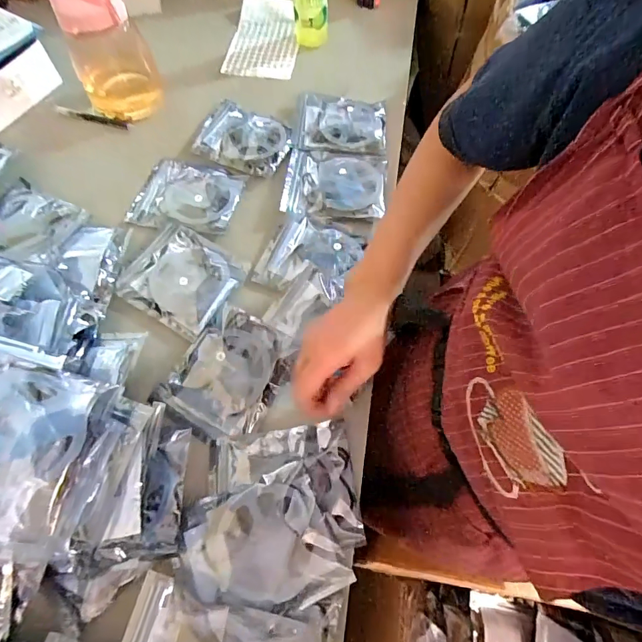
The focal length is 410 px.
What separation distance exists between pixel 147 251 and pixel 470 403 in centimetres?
44.9

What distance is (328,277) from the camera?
1.701 ft

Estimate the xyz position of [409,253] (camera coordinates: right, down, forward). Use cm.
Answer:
(8.8, -6.8, 40.4)

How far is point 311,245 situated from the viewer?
1.792ft

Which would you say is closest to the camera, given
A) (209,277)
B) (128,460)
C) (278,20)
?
(128,460)

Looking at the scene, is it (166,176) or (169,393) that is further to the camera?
(166,176)

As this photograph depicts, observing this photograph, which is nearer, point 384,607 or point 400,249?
point 400,249

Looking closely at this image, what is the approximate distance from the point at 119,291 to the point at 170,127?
330mm

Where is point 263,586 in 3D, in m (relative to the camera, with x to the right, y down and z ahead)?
(-0.052, 0.243, 0.380)

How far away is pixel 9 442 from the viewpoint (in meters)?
0.34

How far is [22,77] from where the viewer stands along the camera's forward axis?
25.59 inches

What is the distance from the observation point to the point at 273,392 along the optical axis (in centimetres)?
46.0

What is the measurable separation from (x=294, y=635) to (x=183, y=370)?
0.29 meters

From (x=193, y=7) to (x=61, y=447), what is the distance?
889mm

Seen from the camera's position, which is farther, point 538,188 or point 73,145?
point 73,145

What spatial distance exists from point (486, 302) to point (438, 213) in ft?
0.48

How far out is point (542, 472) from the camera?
0.27 meters

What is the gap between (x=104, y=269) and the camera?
0.53m

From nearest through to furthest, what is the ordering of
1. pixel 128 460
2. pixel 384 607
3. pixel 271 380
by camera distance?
pixel 128 460
pixel 271 380
pixel 384 607

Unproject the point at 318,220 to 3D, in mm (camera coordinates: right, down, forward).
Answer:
(-3, -141, 569)

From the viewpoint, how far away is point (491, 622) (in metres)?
0.65

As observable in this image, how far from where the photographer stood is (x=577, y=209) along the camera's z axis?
0.21m

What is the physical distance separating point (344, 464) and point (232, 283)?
0.26 m
